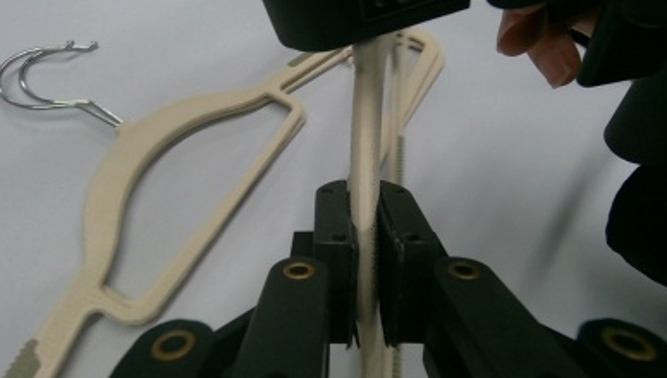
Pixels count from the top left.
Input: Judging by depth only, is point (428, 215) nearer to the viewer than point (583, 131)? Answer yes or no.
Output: yes
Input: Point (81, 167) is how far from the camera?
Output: roughly 7.3 in
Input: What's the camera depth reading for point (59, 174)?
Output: roughly 7.1 in
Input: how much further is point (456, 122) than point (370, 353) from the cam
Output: roughly 7.3 in
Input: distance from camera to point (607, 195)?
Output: roughly 10.8 in
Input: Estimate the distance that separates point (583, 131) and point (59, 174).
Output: roughly 14.4 in
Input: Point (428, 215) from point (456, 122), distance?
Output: roughly 3.5 in
